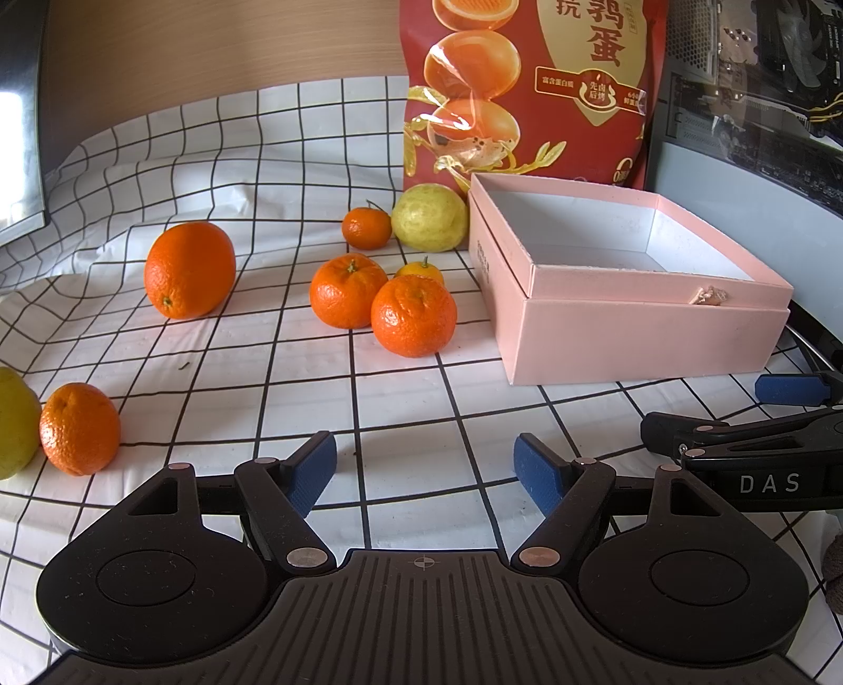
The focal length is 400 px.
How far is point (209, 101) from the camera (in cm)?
33.0
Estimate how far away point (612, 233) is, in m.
0.34
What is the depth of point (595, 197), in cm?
32.5
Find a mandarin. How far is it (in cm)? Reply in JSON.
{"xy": [346, 284], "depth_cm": 22.2}
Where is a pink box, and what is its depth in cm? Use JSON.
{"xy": [592, 274], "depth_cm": 16.3}
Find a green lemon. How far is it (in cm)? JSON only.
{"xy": [428, 217], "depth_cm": 30.7}
